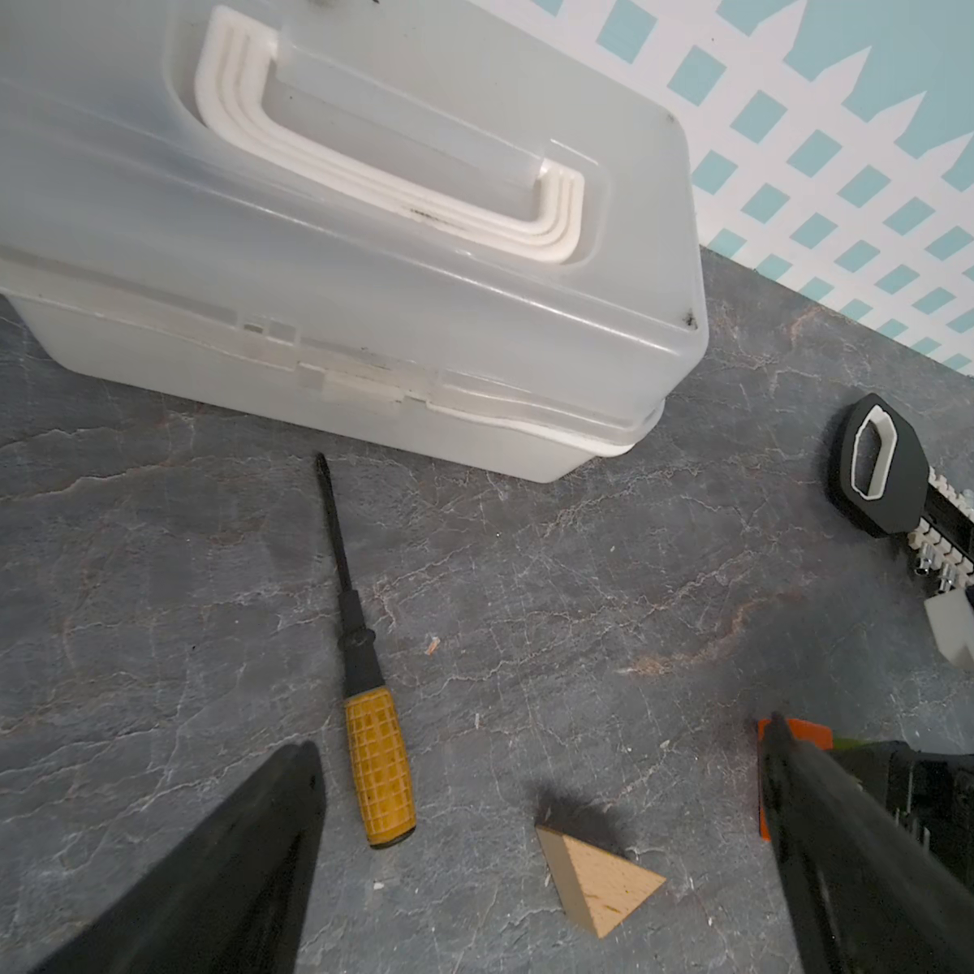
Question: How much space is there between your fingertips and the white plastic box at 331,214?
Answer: 0.154 meters

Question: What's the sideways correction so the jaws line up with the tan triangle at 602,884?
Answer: 0.028 meters right

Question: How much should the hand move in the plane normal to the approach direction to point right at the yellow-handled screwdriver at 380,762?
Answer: 0.063 meters left / 0.108 meters down

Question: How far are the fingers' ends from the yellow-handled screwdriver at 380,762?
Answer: 0.150 meters

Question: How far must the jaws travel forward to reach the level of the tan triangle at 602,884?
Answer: 0.072 meters

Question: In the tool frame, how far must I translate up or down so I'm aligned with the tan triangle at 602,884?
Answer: 0.165 meters down

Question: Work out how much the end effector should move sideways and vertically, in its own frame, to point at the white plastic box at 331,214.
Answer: 0.062 meters left / 0.079 meters up

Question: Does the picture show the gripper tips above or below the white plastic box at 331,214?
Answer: below

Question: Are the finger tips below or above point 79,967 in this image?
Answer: above

